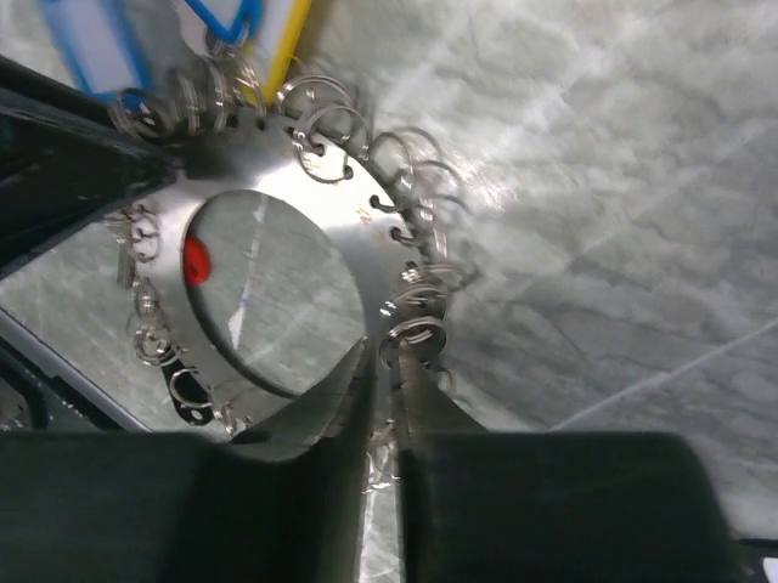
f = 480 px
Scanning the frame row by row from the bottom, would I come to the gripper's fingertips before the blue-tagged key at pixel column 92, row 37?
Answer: yes
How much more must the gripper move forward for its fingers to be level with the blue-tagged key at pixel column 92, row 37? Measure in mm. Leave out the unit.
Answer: 91
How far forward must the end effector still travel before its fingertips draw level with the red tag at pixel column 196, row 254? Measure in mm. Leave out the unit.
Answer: 52
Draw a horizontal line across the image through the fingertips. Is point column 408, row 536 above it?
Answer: no
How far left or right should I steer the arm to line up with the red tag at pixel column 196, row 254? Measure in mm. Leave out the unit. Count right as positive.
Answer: -77
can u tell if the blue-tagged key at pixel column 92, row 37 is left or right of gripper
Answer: left
